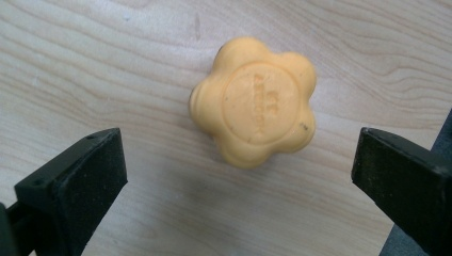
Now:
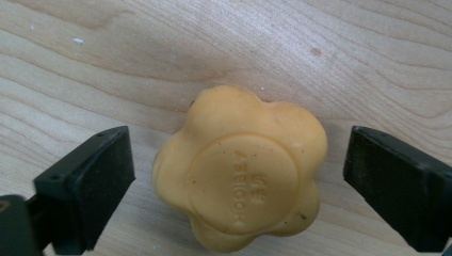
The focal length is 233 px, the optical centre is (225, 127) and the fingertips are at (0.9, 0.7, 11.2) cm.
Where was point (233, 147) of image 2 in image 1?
[253, 71]
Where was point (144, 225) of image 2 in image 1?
[169, 174]
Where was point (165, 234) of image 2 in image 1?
[188, 182]
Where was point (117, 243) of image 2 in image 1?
[145, 194]
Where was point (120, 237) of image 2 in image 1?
[148, 188]
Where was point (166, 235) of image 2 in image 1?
[189, 183]
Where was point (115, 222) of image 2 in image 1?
[144, 173]
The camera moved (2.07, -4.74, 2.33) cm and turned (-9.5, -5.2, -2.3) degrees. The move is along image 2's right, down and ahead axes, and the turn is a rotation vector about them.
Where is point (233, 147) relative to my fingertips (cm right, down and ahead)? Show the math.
In image 1: (253, 71)
Lens distortion: small
Without the rotation = (253, 71) rotated by (9.5, 5.2, 2.3) degrees = (280, 28)
Disparity in y = 28 − 147 = -119 px
Pixels from centre = 28 − 127 = -99 px
Depth = (focal length × move down − pixels from centre × move ahead) ÷ disparity = (233 × (-4.74) − (-99) × 2.33) ÷ (-119) = (-1104.42 − (-230.67)) ÷ (-119) = -873.75 ÷ (-119) = 7.3 cm
Right of the camera = (x − centre x) × depth ÷ focal length = (233 − 225) × 7.3 ÷ 233 = 0.3 cm
Down from the camera = (y − centre y) × depth ÷ focal length = (147 − 127) × 7.3 ÷ 233 = 0.6 cm
From the fingertips = (right, down, depth) − fingertips = (0.3, 0.6, 7.3) − (0.9, 0.7, 11.2) = (-0.6, -0.1, -3.9) cm
Between the fingers? maybe
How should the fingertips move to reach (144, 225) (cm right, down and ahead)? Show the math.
In image 1: (169, 174)
Lens distortion: small
Without the rotation = (169, 174) rotated by (9.5, 5.2, 2.3) degrees = (191, 132)
Disparity in y = 132 − 225 = -93 px
Pixels from centre = 132 − 127 = 5 px
Depth = (focal length × move down − pixels from centre × move ahead) ÷ disparity = (233 × (-4.74) − 5 × 2.33) ÷ (-93) = (-1104.42 − 11.65) ÷ (-93) = -1116.07 ÷ (-93) = 12.0 cm
Right of the camera = (x − centre x) × depth ÷ focal length = (144 − 225) × 12.0 ÷ 233 = -4.2 cm
Down from the camera = (y − centre y) × depth ÷ focal length = (225 − 127) × 12.0 ÷ 233 = 5.0 cm
From the fingertips = (right, down, depth) − fingertips = (-4.2, 5.0, 12.0) − (0.9, 0.7, 11.2) = (-5.1, 4.3, 0.8) cm
Between the fingers? no
